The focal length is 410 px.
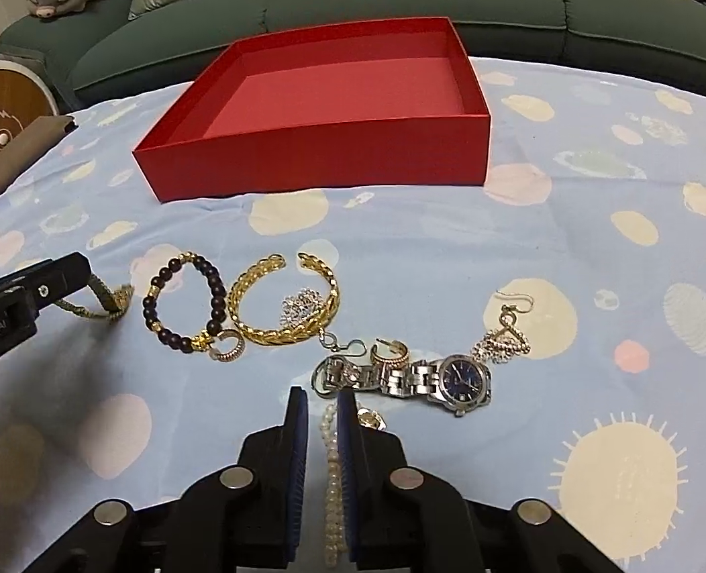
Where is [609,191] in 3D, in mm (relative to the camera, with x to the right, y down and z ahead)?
(174, -64, 235)

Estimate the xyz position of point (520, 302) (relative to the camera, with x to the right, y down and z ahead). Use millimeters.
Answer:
(83, 8, 193)

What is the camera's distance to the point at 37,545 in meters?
0.13

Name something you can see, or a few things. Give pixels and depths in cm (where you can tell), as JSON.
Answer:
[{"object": "blue-dialled steel watch", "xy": [462, 382], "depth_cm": 16.6}, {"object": "pearl strand", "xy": [333, 493]}]

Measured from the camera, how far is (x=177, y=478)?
15.8 centimetres

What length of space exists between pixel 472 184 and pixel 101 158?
376 millimetres

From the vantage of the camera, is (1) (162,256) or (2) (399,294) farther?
(1) (162,256)

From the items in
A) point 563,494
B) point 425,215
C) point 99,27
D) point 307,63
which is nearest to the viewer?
point 563,494

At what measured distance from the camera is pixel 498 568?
6.5 centimetres

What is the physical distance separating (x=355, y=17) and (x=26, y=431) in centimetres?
94.4

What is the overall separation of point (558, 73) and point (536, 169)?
0.628 feet

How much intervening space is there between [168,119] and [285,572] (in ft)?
1.05

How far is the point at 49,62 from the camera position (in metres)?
0.92

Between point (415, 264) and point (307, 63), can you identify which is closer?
point (415, 264)

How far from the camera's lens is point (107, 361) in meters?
0.20

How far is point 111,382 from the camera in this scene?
0.19 meters

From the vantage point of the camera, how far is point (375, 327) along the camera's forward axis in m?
0.20

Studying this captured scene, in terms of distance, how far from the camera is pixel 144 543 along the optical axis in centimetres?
6.1
